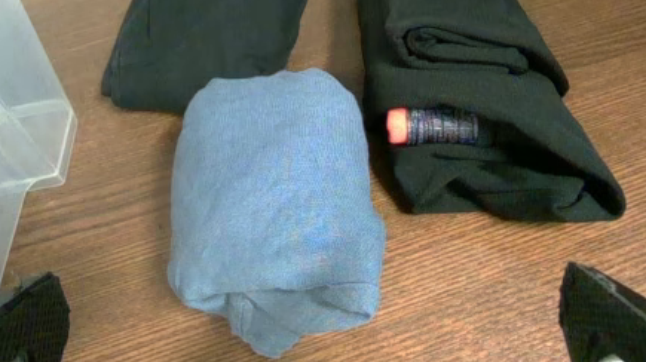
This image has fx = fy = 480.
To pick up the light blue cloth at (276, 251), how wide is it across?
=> The breadth of the light blue cloth at (276, 251) is about 90 mm.
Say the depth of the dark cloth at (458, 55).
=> The dark cloth at (458, 55) has a depth from the camera of 258 mm.
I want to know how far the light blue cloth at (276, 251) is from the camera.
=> In camera coordinates, the light blue cloth at (276, 251) has a depth of 183 mm.
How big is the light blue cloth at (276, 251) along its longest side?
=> The real-world length of the light blue cloth at (276, 251) comes to approximately 127 mm.
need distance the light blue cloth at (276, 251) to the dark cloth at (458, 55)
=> Measured point to point, the light blue cloth at (276, 251) and the dark cloth at (458, 55) are 148 mm apart.
